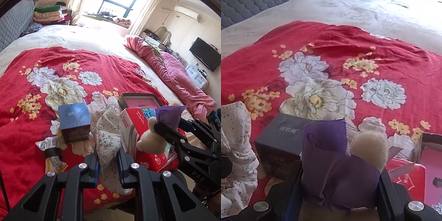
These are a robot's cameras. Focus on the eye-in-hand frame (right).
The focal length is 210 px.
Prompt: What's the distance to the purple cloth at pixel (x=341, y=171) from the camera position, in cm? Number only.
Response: 9.4

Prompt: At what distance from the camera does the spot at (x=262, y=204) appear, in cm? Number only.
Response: 7.8

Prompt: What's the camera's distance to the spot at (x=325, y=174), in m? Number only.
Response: 0.095

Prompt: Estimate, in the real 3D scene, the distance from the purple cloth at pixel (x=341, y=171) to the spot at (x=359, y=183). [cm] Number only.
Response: 1.1

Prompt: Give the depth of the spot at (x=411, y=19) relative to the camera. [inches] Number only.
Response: 36.1

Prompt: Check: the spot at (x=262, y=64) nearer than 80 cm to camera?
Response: yes

